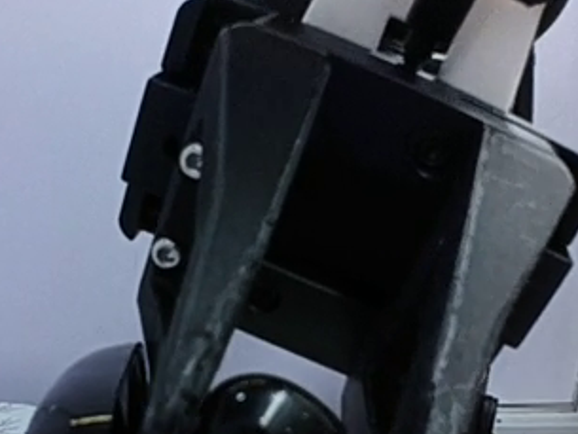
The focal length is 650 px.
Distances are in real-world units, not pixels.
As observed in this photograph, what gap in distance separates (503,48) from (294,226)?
6.0 cm

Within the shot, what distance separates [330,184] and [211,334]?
0.06 m

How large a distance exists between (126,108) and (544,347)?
2.008ft

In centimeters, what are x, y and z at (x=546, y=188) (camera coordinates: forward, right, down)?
(10.9, 4.6, -0.6)

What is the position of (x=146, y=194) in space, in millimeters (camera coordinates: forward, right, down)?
(148, -33, -5)

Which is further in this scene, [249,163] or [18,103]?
[18,103]

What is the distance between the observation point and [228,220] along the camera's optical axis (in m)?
0.09

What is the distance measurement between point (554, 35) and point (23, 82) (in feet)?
2.16

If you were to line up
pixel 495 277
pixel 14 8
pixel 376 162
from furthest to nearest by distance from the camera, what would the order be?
pixel 14 8 > pixel 376 162 > pixel 495 277

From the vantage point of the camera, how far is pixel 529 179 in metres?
0.11

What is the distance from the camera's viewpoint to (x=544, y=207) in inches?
4.17

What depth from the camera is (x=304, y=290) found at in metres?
0.14

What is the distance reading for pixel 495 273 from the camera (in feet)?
0.31

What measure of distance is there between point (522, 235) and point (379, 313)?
0.154 feet

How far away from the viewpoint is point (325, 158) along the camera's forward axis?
0.13m

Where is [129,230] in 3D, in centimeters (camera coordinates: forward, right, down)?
(15.9, -4.0, 0.3)

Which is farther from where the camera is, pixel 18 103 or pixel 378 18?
pixel 18 103

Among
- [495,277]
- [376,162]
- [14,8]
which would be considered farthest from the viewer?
[14,8]

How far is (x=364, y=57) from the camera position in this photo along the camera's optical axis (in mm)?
128

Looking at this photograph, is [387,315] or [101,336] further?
[101,336]

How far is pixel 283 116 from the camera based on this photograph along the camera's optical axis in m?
0.10

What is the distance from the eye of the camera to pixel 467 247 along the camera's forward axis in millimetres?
95
